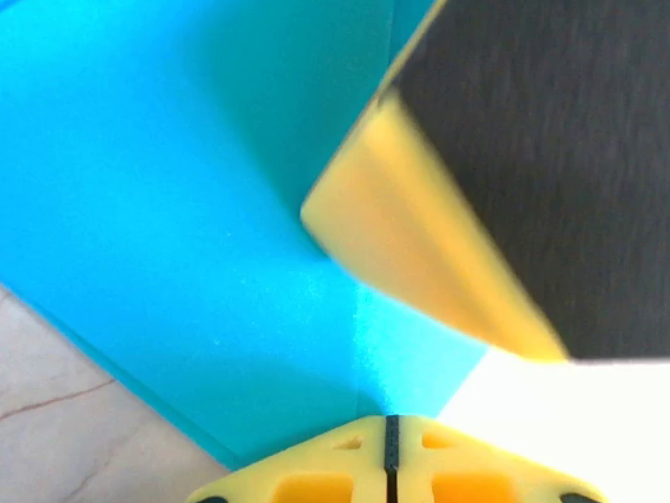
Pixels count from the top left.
### I'm aiming for the paper at (50, 431): left or right from here?
A: right
B: left
B: left

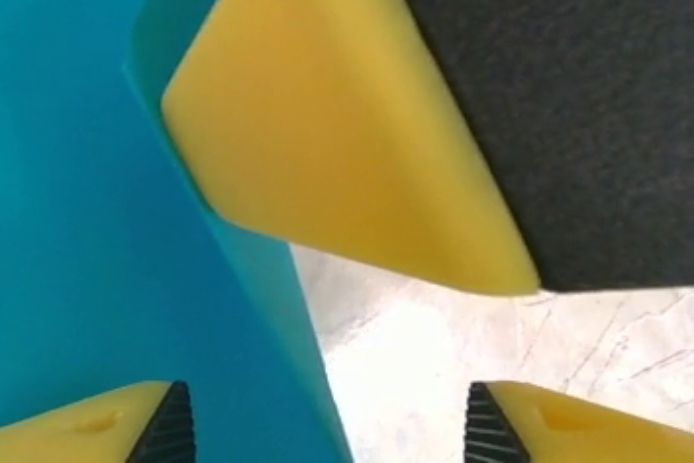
### I'm aiming for the paper at (0, 50): left or right from here?
A: right
B: left
B: left

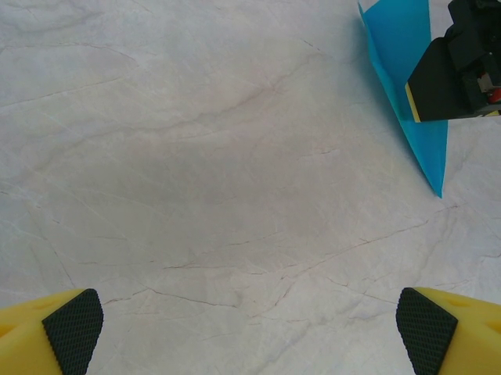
### I'm aiming for the plane at (395, 48): left or right from here?
A: right
B: left
A: right

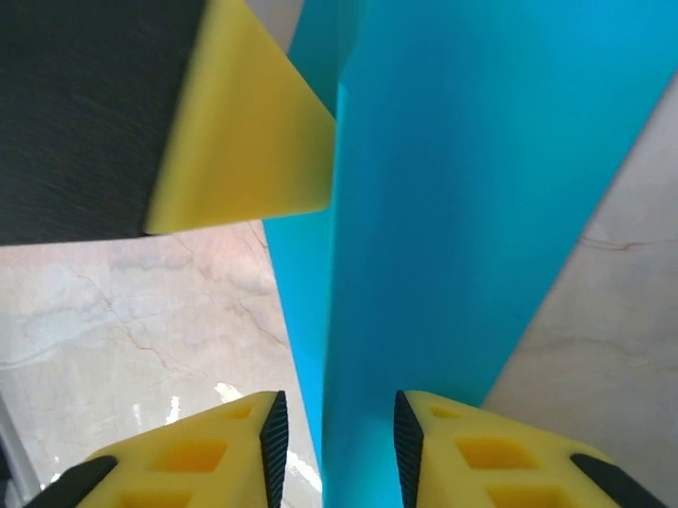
### I'm aiming for the paper at (477, 191): left or right from here?
A: right
B: left
A: right

